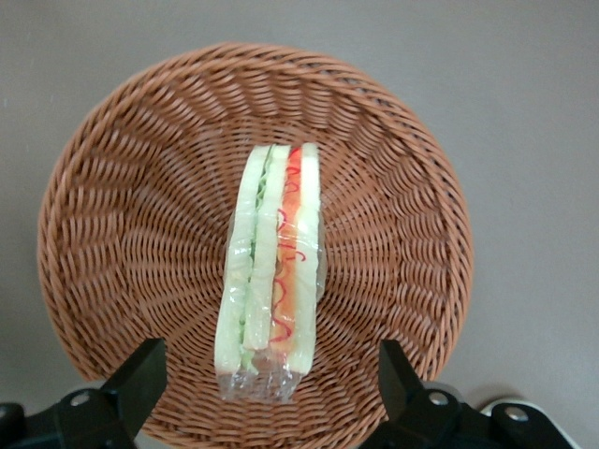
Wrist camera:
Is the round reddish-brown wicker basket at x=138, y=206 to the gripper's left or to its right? left
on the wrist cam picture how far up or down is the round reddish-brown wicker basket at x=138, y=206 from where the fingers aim 5.0 centimetres up
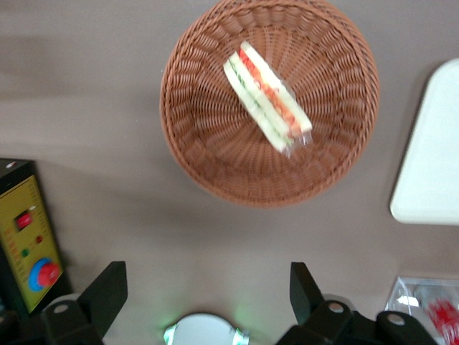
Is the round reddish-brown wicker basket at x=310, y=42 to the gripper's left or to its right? right
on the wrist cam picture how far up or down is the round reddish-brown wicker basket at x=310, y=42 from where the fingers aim 19.4 centimetres up
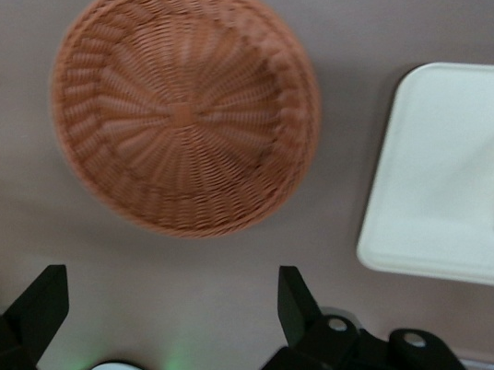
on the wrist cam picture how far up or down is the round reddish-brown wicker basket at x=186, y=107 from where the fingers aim 6.5 centimetres up
